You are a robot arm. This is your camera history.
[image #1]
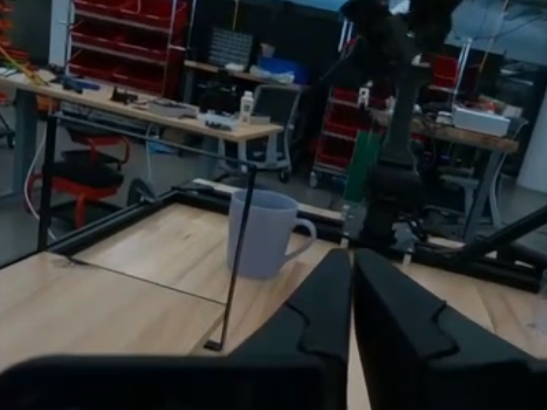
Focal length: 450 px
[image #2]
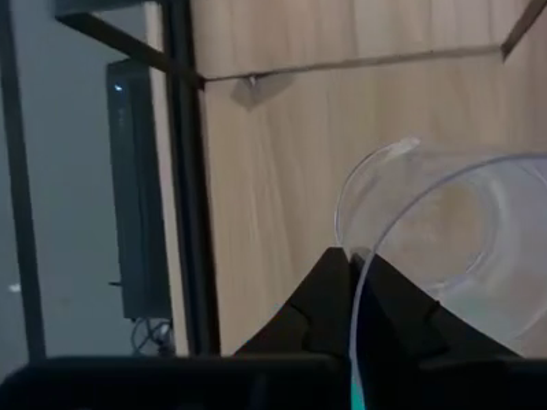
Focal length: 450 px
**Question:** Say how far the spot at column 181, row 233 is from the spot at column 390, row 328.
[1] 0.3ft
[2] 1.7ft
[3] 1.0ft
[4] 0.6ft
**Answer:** [3]

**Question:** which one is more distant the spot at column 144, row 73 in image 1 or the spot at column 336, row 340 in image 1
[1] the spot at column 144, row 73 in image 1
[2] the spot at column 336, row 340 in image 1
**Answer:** [1]

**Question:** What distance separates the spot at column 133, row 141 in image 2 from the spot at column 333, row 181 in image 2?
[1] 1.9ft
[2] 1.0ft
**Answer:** [1]

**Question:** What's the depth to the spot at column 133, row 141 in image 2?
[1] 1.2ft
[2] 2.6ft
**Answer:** [2]

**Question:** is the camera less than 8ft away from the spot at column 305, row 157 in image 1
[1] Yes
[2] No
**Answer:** [2]

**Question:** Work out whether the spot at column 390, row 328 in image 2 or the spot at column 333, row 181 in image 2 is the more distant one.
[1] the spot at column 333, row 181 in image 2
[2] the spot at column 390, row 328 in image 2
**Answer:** [1]

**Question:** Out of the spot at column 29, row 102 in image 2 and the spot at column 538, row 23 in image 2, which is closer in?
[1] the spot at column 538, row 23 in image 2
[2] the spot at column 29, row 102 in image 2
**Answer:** [1]

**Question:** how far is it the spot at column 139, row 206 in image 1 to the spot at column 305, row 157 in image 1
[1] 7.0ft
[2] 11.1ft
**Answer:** [2]

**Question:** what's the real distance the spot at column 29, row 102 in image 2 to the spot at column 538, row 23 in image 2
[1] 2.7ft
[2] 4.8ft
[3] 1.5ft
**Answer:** [2]

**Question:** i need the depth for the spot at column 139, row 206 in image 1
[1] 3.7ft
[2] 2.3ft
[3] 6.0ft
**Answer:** [2]

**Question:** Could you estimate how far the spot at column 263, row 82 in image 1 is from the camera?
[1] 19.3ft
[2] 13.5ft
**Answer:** [2]

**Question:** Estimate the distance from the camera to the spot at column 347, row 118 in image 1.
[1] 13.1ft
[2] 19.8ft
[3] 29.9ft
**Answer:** [1]

